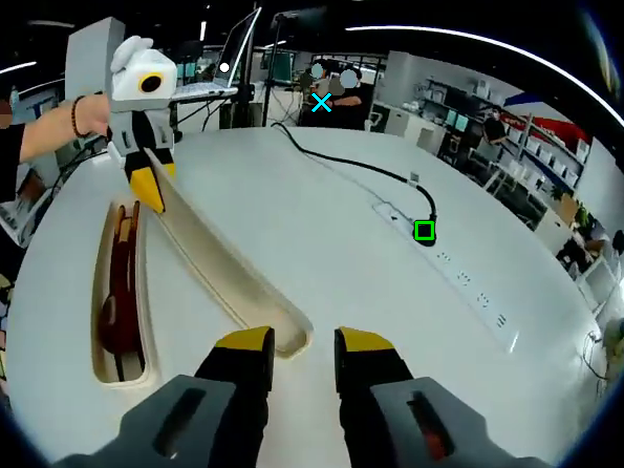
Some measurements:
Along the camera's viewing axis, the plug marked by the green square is 11 inches out.
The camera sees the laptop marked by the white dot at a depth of 19 inches.
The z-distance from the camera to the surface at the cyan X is 80 inches.
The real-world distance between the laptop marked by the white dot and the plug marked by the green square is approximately 26 inches.
